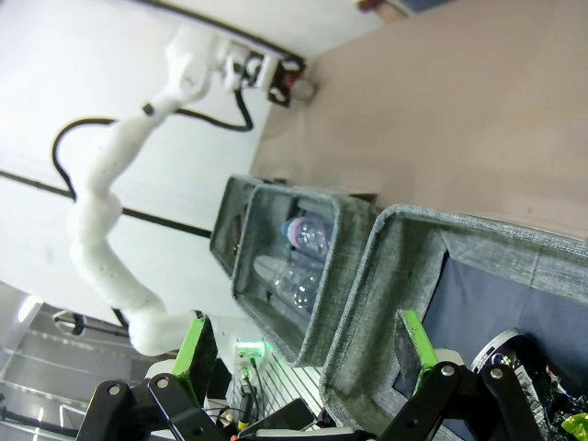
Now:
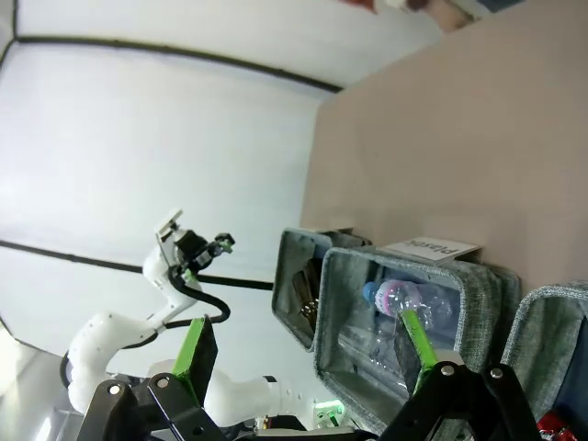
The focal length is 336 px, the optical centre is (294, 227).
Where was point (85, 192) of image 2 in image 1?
[60, 126]
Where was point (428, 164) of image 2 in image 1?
[352, 126]
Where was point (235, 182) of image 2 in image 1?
[199, 135]
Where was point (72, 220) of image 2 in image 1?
[43, 150]
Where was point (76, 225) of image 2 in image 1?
[47, 156]
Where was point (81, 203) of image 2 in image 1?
[54, 136]
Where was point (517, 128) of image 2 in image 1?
[423, 99]
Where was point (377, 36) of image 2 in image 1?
[357, 21]
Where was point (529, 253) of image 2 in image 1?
[413, 199]
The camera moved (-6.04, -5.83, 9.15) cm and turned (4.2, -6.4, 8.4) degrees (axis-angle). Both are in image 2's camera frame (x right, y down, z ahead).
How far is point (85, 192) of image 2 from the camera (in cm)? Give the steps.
Same point in image 1: (60, 126)
Lens distortion: too large to triangulate
Depth ≈ 117.6 cm
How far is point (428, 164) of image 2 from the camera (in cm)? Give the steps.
Same point in image 1: (352, 126)
Lens distortion: too large to triangulate
Depth ≈ 47.4 cm
